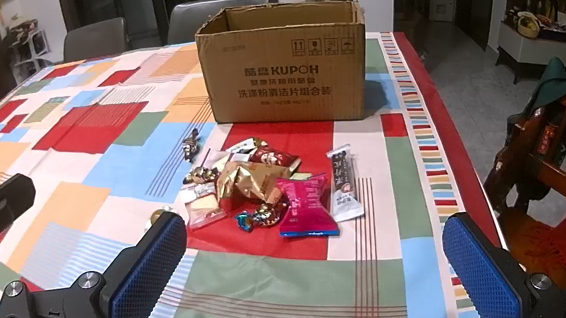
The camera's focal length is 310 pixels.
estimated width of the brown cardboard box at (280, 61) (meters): 0.229
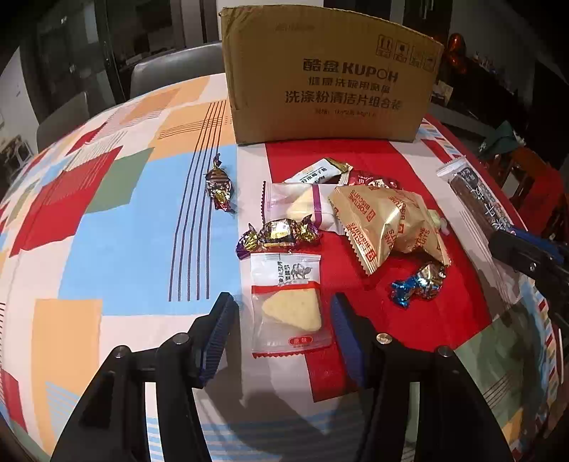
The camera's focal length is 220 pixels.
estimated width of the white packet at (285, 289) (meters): 0.039
